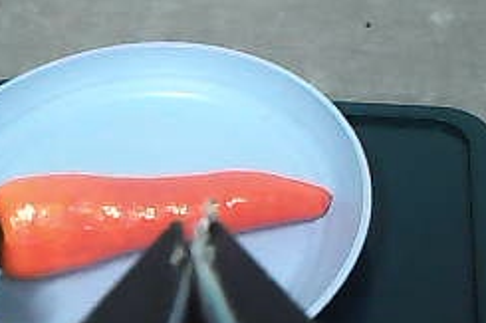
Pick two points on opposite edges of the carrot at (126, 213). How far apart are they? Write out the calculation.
Real size ≈ 13.3 cm
Endpoints: (0, 231), (320, 187)
Size in the image = √((320 − 0)² + (231 − 187)²) = 323 px
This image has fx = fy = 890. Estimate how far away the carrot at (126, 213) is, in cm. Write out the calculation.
Depth = focal length × real size / size in the image = 890 × 13.3 / 323 = 36.6 cm
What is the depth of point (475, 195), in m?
0.39
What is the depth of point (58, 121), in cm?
43.4
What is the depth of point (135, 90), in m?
0.45
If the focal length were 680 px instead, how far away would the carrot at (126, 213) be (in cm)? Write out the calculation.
Depth = focal length × real size / size in the image = 680 × 13.3 / 323 = 28.0 cm
